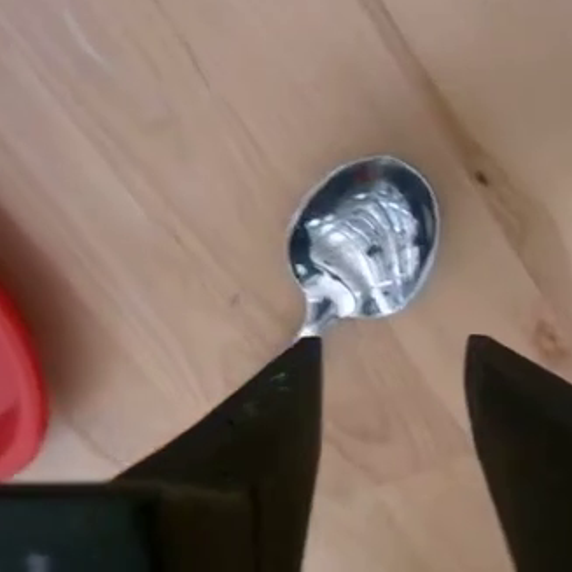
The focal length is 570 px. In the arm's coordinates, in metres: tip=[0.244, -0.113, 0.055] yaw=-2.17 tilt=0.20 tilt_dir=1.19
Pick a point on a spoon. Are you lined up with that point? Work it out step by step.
Spoon: pixel (362, 242)
Going straight down, the gripper lands at: (433, 245)
Offset right in the image ≈ -0.020 m
Offset up in the image ≈ 0.001 m
Image right, in the arm's axes = (cos(yaw), sin(yaw)) = (cos(-2.17), sin(-2.17)) = (-0.564, -0.826)
Image up, in the arm's axes = (-sin(yaw), cos(yaw)) = (0.826, -0.564)
Move = offset right · image right + offset up · image up = -0.020 · (-0.564, -0.826) + 0.001 · (0.826, -0.564) = (0.012, 0.016) m
Goal = tip + move = (0.244, -0.113) + (0.012, 0.016) = (0.256, -0.097) m
Length of the move = √(0.012² + 0.016²) = 0.02000 m
Lined up (within 0.02 m)? 0.02000 ≥ 0.02, so no
